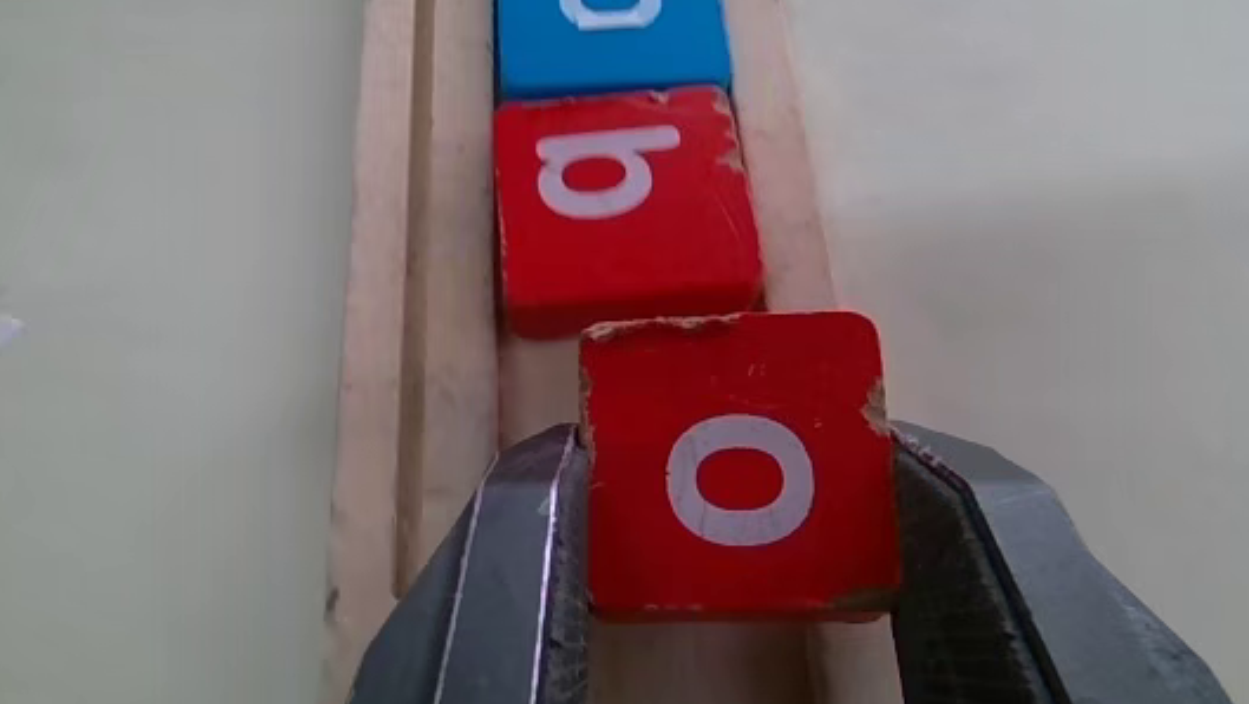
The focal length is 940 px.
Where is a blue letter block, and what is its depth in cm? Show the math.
Pixel: (607, 5)
Edge pixels: (498, 12), (720, 1)
Span in the image = √((720 - 498)² + (12 - 1)²) = 222 px
Actual span ≈ 3.2 cm
Distance = focal length · actual span / span in the image = 940 · 3.2 / 222 = 13.5 cm
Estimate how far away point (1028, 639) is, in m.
0.07
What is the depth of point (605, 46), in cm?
12.9
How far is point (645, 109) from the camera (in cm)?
12.3
